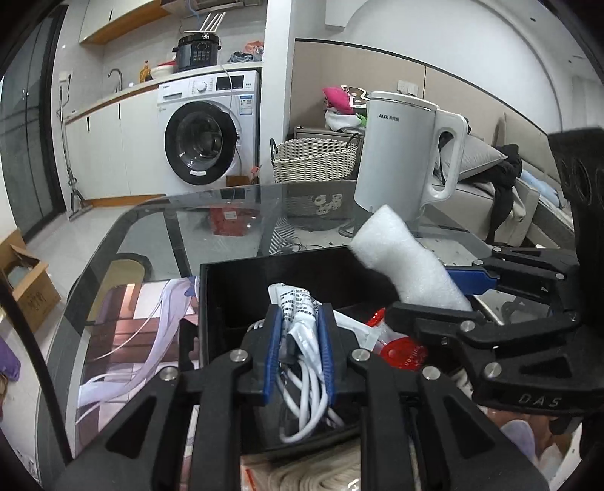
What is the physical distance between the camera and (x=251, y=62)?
0.926 metres

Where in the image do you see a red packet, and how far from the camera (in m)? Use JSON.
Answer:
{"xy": [396, 351], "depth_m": 0.134}

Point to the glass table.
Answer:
(189,227)

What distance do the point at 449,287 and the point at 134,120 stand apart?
5.751 feet

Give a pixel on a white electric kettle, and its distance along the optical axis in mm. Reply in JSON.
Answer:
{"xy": [400, 151], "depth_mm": 337}

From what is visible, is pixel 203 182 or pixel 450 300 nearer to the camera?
pixel 450 300

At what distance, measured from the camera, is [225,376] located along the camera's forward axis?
2.65 inches

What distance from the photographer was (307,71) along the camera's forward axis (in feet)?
4.344

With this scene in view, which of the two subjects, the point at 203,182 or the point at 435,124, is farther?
the point at 203,182

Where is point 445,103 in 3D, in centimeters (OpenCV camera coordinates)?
(119.2, -121.4, 134.5)

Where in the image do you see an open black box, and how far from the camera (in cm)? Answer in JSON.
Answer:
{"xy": [234, 287], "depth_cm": 15.9}

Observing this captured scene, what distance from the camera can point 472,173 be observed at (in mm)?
1048

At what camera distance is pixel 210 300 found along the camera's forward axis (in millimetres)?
134

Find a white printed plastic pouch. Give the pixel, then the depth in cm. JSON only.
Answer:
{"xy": [298, 302], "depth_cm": 12.9}

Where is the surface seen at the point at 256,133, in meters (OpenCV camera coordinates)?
(-0.243, -0.649, 1.147)

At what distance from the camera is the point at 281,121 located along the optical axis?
43.67 inches

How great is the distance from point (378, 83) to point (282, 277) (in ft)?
6.035

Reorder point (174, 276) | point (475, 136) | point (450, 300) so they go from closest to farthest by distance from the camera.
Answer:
point (450, 300) → point (174, 276) → point (475, 136)

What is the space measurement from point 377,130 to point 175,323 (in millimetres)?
400

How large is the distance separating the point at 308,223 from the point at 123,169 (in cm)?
168.0

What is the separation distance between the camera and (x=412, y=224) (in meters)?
0.393

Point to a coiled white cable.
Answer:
(310, 397)

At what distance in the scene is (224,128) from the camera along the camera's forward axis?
100.0 centimetres
